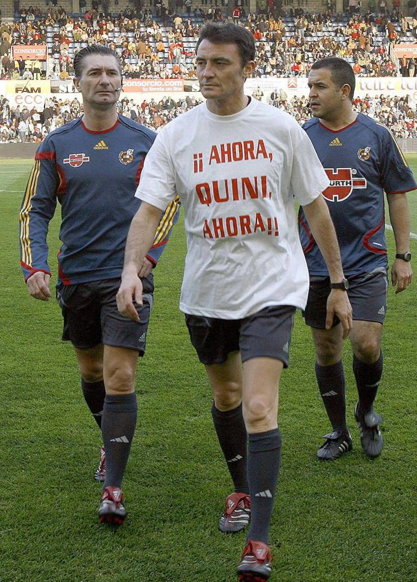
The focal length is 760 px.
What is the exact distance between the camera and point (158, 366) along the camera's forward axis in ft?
19.4

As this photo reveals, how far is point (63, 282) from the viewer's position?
12.3 feet

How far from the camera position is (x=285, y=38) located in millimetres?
45375

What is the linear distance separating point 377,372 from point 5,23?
45005mm

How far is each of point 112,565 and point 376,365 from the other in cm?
190

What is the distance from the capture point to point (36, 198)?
3721 mm

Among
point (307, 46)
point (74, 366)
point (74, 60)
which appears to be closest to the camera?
point (74, 60)

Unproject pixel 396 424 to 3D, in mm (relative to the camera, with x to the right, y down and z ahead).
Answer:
(1132, 805, 4574)

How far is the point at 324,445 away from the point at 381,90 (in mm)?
37423

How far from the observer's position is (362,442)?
4.19 m

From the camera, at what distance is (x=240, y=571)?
2822 millimetres

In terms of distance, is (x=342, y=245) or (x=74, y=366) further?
(x=74, y=366)

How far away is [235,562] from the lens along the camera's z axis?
304 cm

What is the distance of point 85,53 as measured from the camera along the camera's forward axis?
3721 mm

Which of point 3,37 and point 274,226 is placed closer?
point 274,226

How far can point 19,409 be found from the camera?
494 cm

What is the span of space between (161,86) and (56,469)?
1389 inches

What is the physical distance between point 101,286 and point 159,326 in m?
3.60

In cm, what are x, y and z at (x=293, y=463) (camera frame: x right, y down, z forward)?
(45, 92, 403)

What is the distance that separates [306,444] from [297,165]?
6.08 ft

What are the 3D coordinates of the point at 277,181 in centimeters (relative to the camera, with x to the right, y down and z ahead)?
(28, -44, 306)

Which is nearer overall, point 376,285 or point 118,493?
point 118,493

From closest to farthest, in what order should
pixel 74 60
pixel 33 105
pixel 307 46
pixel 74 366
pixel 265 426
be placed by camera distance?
pixel 265 426
pixel 74 60
pixel 74 366
pixel 33 105
pixel 307 46
